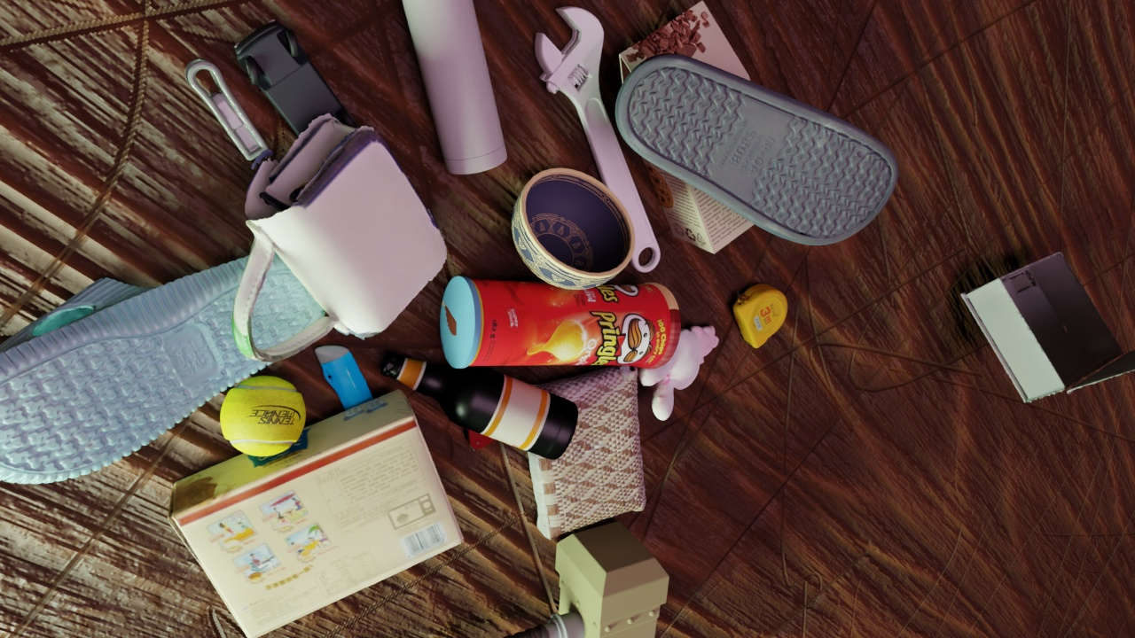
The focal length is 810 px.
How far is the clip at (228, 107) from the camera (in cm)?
58.9
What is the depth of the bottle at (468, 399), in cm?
74.7
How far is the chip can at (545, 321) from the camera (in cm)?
76.1
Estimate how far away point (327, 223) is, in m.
0.57
